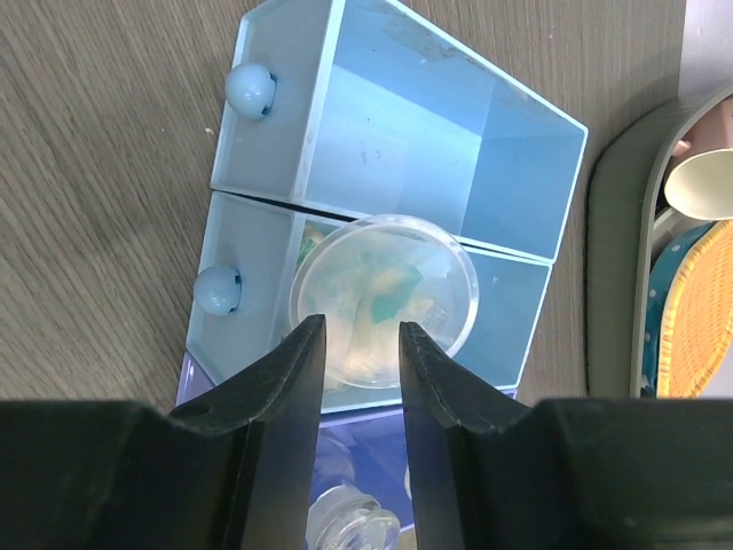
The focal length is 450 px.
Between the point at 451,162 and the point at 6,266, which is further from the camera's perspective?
the point at 451,162

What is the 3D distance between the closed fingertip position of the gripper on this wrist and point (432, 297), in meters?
0.038

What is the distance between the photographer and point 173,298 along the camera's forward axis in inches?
7.77

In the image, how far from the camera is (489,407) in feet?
0.248

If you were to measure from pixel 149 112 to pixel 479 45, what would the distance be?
0.198 m

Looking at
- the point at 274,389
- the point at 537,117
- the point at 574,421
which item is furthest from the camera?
the point at 537,117

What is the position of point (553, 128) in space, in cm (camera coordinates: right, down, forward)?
(9.8, -7.7, 23.6)

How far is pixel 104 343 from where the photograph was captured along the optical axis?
0.605 feet

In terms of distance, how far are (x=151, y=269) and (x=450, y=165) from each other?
0.178 metres

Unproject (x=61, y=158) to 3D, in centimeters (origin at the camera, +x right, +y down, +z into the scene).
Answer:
(-11.1, -4.2, 16.0)

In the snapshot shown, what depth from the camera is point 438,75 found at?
0.655ft

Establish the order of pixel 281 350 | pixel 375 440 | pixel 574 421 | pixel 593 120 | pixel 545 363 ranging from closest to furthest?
pixel 574 421
pixel 281 350
pixel 375 440
pixel 593 120
pixel 545 363

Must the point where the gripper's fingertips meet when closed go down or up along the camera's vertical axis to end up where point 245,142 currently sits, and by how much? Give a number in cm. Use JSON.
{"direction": "up", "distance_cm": 6.9}

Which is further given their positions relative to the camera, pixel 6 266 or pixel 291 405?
pixel 6 266

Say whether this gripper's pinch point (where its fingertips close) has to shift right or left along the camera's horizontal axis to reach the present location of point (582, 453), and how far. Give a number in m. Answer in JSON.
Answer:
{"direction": "right", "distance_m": 0.018}

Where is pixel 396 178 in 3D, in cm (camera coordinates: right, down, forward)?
(1.6, -5.4, 25.2)

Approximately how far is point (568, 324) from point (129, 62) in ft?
1.363

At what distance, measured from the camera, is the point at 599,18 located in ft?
1.127

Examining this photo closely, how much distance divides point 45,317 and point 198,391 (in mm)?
65

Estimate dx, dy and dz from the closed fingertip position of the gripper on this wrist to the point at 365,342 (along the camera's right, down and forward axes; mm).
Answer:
(2, 8, 21)

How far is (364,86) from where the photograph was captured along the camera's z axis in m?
0.225

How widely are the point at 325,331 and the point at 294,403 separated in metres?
0.065

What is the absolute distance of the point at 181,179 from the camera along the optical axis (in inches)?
7.35

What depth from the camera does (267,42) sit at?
0.542 feet

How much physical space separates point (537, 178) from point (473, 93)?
0.226 ft

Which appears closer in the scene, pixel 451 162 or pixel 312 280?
pixel 312 280

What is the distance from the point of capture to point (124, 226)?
0.178 m
